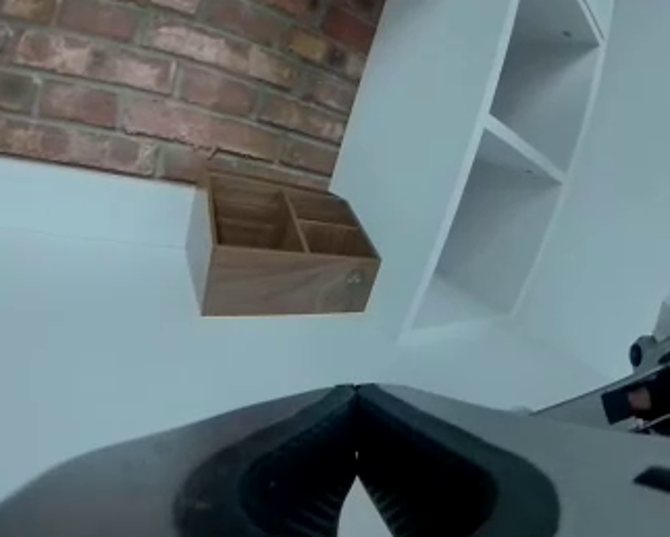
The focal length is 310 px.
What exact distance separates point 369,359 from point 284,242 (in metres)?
0.16

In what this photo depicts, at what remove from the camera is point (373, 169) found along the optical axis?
38.8 centimetres

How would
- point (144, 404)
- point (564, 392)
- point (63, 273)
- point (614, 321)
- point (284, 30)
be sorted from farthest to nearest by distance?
point (614, 321)
point (284, 30)
point (564, 392)
point (63, 273)
point (144, 404)

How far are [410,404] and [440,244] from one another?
0.24 metres

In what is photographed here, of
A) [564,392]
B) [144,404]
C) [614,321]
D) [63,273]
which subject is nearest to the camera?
[144,404]

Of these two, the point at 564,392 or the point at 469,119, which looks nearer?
the point at 469,119

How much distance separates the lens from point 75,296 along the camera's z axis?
0.24 m

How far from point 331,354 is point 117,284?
222mm

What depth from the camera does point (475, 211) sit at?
551 mm

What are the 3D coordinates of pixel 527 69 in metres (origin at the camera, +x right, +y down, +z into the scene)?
(0.348, -0.354, 0.442)

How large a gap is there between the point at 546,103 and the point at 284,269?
0.51 metres

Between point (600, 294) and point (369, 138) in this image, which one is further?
point (600, 294)

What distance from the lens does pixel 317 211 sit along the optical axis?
0.41 m

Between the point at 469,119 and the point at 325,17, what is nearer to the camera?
the point at 469,119

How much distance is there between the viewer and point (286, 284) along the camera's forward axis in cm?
31.4

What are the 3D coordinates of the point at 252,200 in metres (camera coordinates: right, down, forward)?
(-0.100, -0.081, 0.367)

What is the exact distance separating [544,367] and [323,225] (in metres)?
0.35

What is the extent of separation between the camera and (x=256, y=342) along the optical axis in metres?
0.28

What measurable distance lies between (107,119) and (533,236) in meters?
0.67

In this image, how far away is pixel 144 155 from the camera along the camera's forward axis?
398mm

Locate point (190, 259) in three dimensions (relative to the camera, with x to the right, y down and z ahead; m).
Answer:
(-0.172, -0.009, 0.357)

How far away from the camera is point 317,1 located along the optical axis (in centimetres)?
39.9

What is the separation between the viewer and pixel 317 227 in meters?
0.37
